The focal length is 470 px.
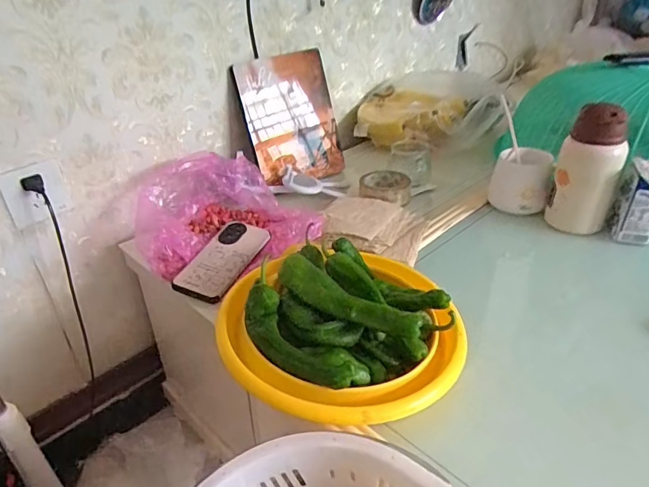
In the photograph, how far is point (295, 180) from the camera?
0.837 m

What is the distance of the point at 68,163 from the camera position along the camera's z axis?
2.220 ft

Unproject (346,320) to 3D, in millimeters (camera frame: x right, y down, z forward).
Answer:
(21, 77, 474)

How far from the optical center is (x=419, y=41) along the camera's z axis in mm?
1168

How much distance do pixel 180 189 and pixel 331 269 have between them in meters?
0.351

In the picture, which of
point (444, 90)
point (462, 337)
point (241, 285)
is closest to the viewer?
point (462, 337)

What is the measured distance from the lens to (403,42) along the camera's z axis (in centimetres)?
113.3

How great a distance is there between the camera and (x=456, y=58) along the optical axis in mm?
1308

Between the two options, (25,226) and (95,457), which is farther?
(95,457)

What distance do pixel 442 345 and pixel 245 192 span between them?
0.428m

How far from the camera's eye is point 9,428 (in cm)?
57.4

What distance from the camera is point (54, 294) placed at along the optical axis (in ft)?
2.422

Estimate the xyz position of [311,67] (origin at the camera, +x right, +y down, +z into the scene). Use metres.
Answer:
(-0.027, -0.347, 0.933)

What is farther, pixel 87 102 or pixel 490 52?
pixel 490 52

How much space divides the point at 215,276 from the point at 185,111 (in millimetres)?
325

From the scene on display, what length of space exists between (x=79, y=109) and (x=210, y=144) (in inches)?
9.11

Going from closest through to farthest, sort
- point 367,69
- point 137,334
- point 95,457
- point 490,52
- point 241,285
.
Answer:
point 241,285 → point 95,457 → point 137,334 → point 367,69 → point 490,52

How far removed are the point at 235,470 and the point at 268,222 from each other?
1.468ft

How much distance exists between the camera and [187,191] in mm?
770

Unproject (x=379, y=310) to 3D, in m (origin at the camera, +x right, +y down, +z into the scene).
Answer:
(0.053, 0.065, 0.468)

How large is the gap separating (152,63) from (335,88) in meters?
0.410

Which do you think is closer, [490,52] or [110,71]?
[110,71]

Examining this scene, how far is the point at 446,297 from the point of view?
507 millimetres
